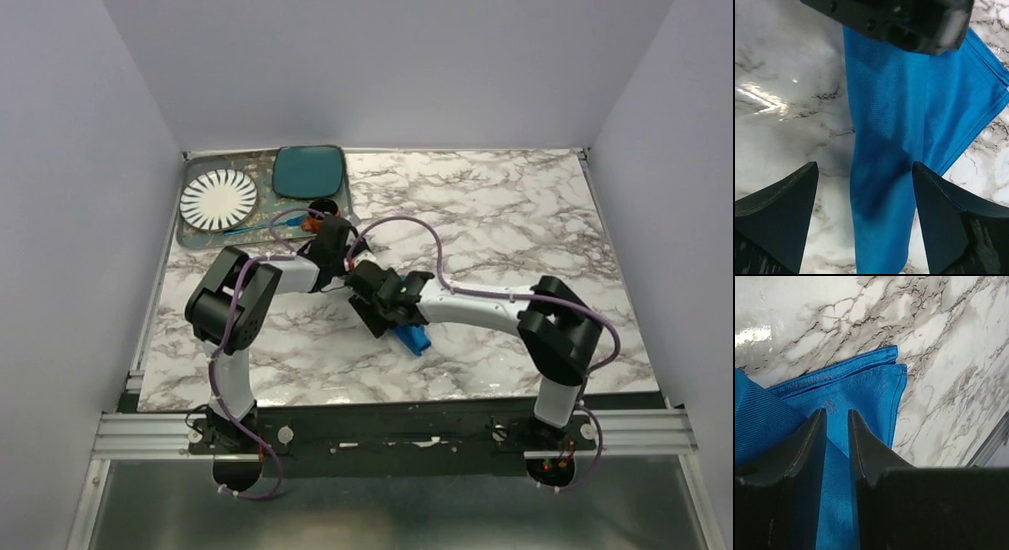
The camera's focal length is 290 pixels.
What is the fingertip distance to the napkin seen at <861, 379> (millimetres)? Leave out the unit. 40
